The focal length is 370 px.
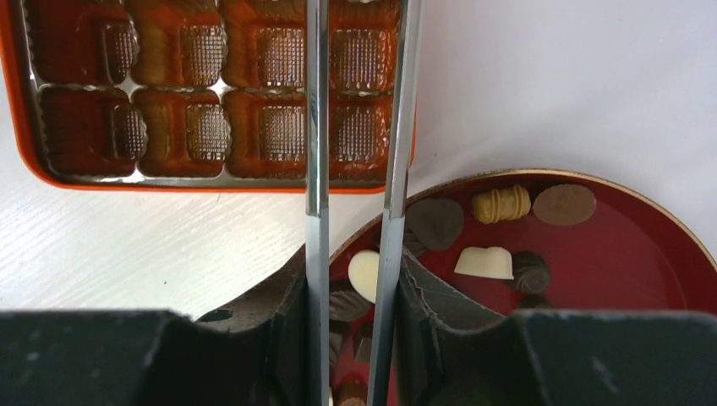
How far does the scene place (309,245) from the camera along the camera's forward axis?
0.318 ft

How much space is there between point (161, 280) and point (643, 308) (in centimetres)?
33.1

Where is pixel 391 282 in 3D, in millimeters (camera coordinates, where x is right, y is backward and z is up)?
(9, -99, -21)

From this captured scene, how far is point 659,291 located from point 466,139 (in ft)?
0.57

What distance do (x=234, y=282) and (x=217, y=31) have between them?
0.15m

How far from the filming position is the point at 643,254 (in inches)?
9.47

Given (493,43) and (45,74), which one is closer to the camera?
(45,74)

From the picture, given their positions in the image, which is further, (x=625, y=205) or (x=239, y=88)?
(x=625, y=205)

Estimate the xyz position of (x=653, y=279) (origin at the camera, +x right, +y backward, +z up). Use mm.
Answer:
(202, -246, -51)

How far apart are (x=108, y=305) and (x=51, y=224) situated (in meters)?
0.06

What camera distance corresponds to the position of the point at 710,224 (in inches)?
9.53

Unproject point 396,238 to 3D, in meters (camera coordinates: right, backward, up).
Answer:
(0.011, -0.100, -0.009)

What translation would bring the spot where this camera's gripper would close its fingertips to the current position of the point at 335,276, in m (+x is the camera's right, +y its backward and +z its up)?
(-0.012, -0.078, -0.028)

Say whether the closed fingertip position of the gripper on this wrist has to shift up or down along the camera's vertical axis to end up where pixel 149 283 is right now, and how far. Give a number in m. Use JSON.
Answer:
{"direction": "down", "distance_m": 0.036}

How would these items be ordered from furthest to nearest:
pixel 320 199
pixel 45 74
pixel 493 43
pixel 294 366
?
pixel 493 43
pixel 45 74
pixel 320 199
pixel 294 366

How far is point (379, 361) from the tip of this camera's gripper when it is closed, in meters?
0.05

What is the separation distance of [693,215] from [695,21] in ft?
0.40

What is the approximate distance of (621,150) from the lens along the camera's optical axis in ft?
0.76

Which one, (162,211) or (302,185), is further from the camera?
(162,211)

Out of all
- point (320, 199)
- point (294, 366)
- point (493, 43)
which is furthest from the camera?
point (493, 43)

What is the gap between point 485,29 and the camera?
8.41 inches

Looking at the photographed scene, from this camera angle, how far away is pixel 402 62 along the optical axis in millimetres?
91

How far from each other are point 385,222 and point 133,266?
8.39 inches

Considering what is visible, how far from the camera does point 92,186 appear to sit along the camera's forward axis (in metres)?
0.17

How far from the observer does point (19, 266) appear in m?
0.24

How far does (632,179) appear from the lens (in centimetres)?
23.4

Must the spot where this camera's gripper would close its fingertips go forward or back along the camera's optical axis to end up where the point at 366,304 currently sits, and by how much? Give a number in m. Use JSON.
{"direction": "forward", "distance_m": 0.081}
